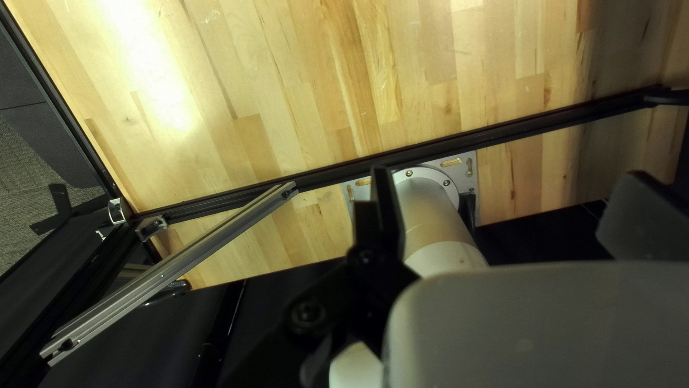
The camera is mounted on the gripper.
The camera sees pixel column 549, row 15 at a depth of 17.1 in.
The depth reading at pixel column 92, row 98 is 17.9 in.
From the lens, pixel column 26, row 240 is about 65.6 in away.
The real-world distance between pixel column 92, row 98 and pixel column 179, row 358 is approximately 21.2 in.
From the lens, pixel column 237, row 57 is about 17.3 in away.
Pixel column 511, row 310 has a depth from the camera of 2.7 in.
